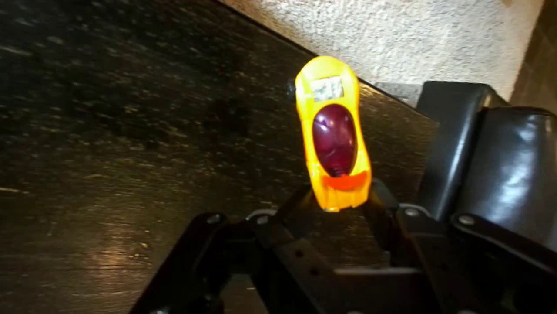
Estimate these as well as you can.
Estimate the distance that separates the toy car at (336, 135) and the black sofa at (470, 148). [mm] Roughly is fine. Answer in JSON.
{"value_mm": 559}
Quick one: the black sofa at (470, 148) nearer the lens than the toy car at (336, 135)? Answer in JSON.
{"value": false}
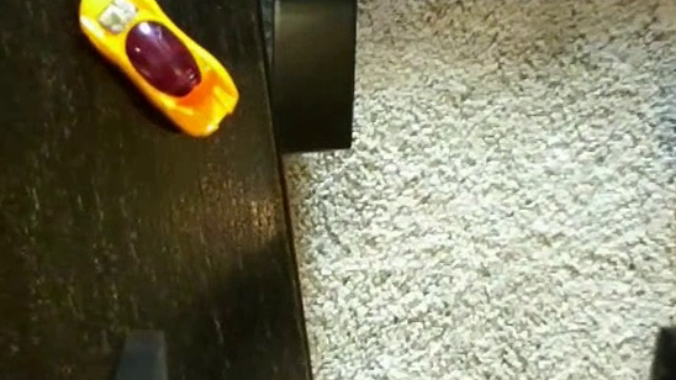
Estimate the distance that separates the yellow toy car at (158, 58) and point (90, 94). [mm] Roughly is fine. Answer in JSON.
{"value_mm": 32}
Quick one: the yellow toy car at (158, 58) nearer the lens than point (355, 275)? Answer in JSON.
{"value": true}
